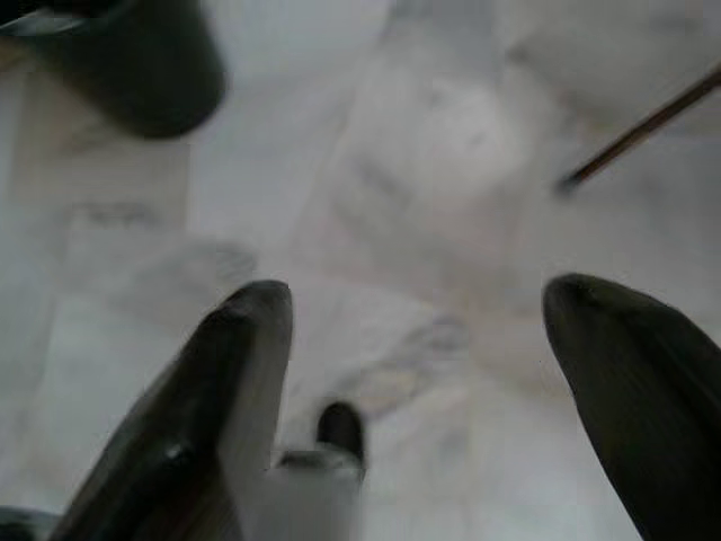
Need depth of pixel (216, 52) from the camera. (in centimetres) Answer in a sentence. The estimated depth of pixel (216, 52) from the camera is 79.3 cm.
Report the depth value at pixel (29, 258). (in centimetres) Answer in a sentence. The range from the camera to pixel (29, 258) is 81.6 cm.
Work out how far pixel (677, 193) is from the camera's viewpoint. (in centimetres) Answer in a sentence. Measured from the camera, pixel (677, 193) is 81.3 cm away.
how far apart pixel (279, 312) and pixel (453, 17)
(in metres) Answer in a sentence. The estimated distance from pixel (453, 17) to pixel (279, 312) is 0.924 m.
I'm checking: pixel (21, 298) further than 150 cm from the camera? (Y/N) N
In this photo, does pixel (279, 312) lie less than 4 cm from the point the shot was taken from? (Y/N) N
